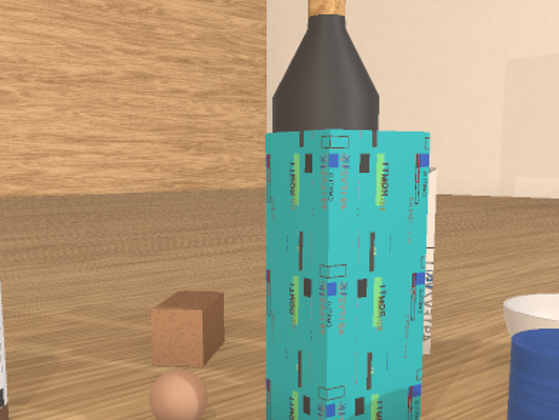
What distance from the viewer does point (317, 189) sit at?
445 millimetres

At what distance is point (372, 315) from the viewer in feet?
1.51

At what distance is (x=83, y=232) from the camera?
6.176 ft

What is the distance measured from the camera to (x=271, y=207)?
1.598ft

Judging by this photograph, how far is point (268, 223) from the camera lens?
1.609ft

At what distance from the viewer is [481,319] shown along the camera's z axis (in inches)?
33.12

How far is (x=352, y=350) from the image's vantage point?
1.487ft
